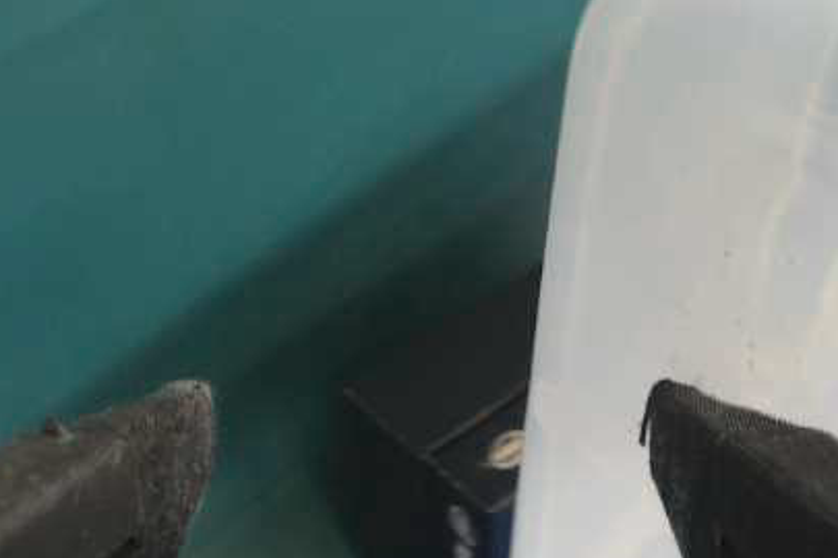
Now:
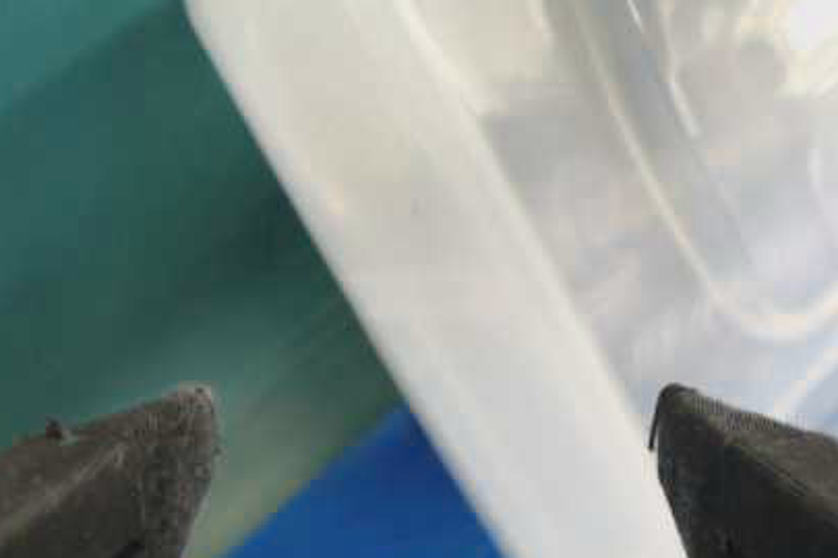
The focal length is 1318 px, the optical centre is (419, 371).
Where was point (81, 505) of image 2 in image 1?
on the gripper
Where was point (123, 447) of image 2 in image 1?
on the gripper
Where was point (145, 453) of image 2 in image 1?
on the gripper
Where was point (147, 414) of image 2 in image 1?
on the gripper
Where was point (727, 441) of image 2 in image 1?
on the gripper
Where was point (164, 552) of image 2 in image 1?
on the gripper
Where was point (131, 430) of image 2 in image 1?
on the gripper
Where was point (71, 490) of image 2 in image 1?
on the gripper
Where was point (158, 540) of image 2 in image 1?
on the gripper
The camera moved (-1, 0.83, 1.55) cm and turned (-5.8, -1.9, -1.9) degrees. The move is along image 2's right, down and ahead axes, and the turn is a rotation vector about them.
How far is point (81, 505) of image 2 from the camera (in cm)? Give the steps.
In image 1: it moves with the camera, so can't triangulate
Depth by eye ≈ 12.2 cm
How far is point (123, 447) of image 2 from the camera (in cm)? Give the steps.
In image 1: it moves with the camera, so can't triangulate
Depth by eye ≈ 13.5 cm
